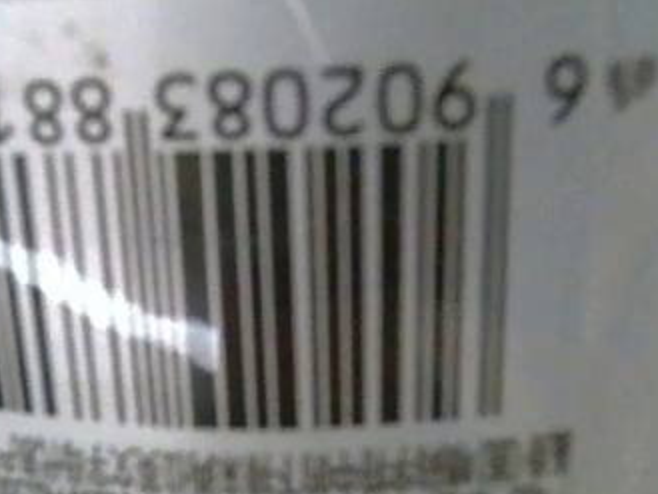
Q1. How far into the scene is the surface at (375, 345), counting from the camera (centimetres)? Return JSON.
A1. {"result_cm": 3.3}

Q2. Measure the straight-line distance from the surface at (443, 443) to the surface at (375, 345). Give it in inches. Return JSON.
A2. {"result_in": 0.2}

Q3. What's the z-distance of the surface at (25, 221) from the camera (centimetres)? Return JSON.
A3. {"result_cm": 3.2}

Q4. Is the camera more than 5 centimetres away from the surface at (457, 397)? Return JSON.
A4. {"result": false}

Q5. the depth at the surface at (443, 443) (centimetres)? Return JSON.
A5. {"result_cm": 3.4}

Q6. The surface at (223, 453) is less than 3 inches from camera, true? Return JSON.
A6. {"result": true}

